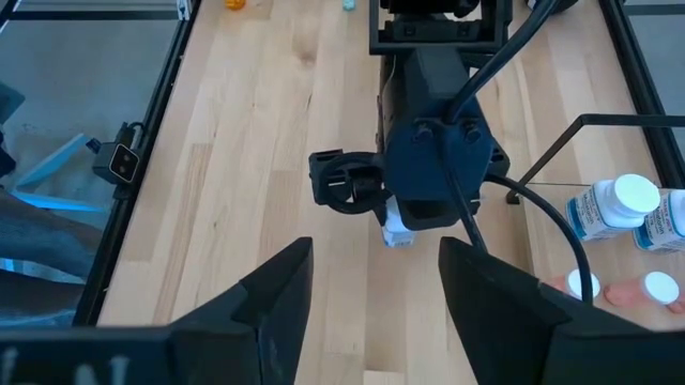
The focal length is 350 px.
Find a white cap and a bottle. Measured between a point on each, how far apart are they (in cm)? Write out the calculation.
White cap: at (659, 285), depth ≈ 30.5 cm
Bottle: at (607, 212), depth ≈ 33.6 cm
Offset in the image plane ≈ 6.6 cm
Depth offset = 33.6 − 30.5 = 3.1 cm
Straight-line distance = √(offset in the image plane² + depth offset²) = √(6.6² + 3.1²) = 7.3 cm
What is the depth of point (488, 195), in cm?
46.3
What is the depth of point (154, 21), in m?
1.88
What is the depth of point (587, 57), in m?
0.55
